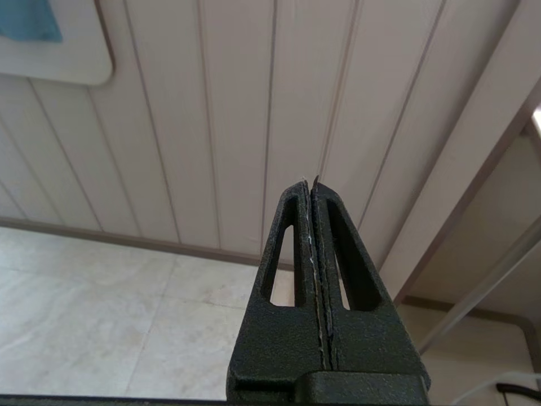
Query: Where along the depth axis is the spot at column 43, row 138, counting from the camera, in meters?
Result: approximately 0.846 m
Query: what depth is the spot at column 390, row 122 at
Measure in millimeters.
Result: approximately 681 mm
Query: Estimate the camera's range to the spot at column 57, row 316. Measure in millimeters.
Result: approximately 964 mm
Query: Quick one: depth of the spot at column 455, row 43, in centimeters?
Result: approximately 56.0 cm
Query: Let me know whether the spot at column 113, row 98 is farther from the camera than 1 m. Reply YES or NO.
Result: NO
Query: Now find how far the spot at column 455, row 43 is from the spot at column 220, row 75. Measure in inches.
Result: approximately 15.3 in
